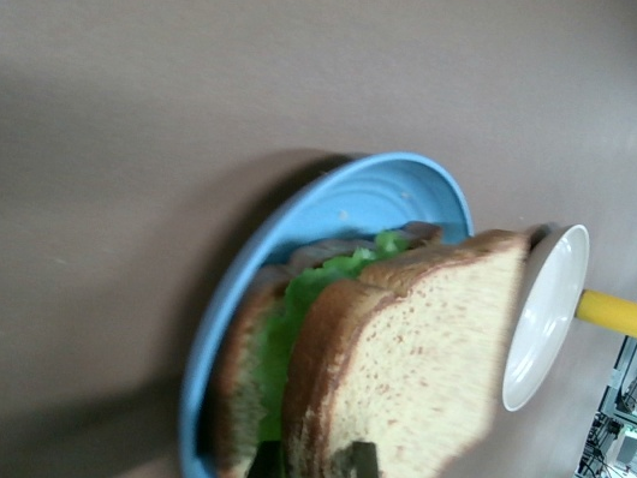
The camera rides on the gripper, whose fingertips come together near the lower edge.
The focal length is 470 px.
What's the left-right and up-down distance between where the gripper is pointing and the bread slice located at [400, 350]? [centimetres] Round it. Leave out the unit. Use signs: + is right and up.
(3, 4)
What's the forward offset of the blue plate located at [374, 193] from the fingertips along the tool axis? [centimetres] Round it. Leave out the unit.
7
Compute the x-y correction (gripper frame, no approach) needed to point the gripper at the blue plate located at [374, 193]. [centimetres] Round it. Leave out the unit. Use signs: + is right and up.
(2, 10)
